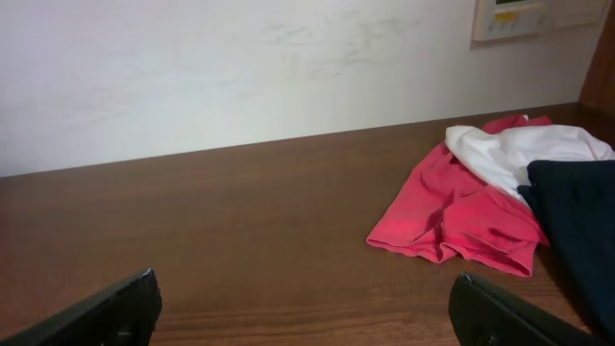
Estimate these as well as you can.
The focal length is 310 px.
### Looking at the image, is the navy garment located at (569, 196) situated on the gripper's left or right?
Right.

### How much does the wrist need to advance for the fingertips to be even with the navy garment?
22.6cm.

